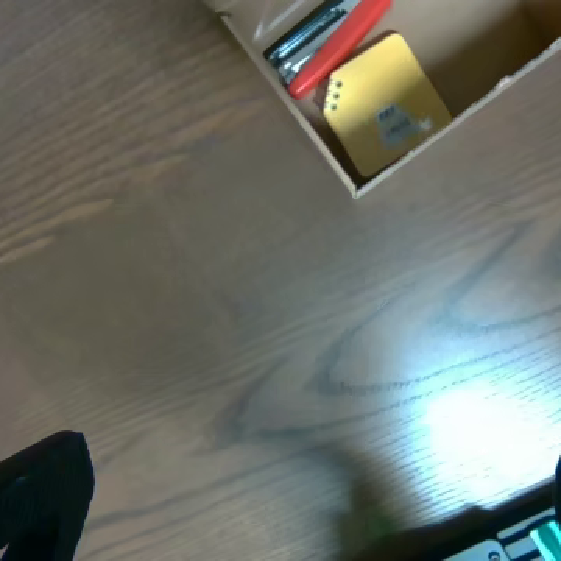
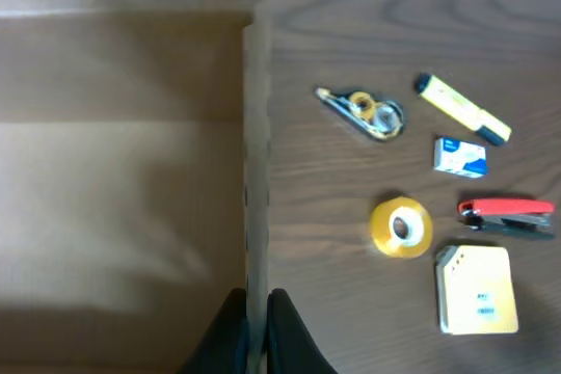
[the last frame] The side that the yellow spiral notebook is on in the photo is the right.
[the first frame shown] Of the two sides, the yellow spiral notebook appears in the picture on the right.
